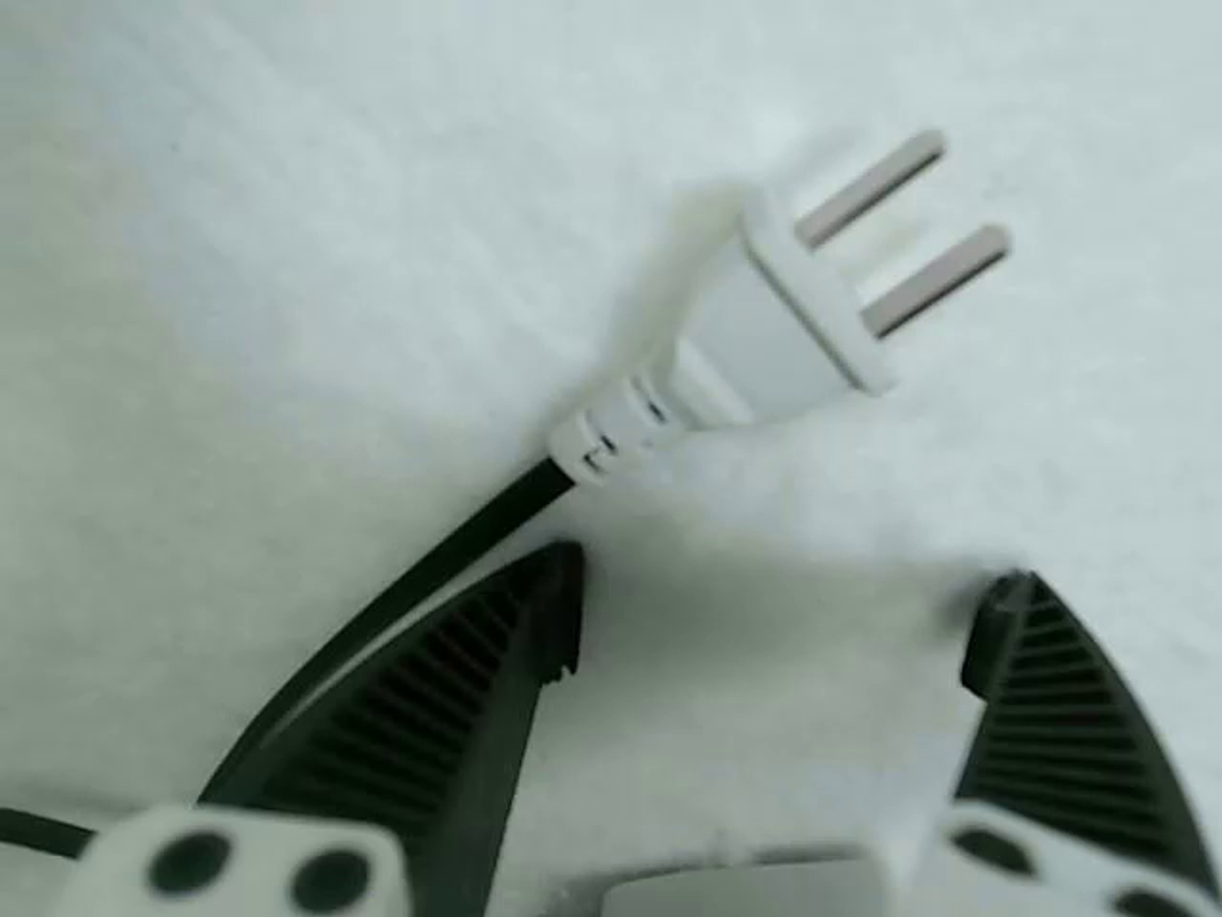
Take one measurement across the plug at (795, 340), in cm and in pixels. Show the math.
Physical span ≈ 2.0 cm
Edge pixels: (707, 263), (849, 388)
Span in the image = √((849 − 707)² + (388 − 263)²) = 189 px
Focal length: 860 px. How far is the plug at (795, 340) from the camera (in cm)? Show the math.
Distance = focal length × physical span / span in the image = 860 × 2.0 / 189 = 9.1 cm
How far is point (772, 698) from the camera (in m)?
0.128
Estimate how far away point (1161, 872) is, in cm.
7.3
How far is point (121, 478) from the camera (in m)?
0.114
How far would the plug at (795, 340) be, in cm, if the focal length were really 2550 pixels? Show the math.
Distance = focal length × physical span / span in the image = 2550 × 2.0 / 189 = 27.0 cm
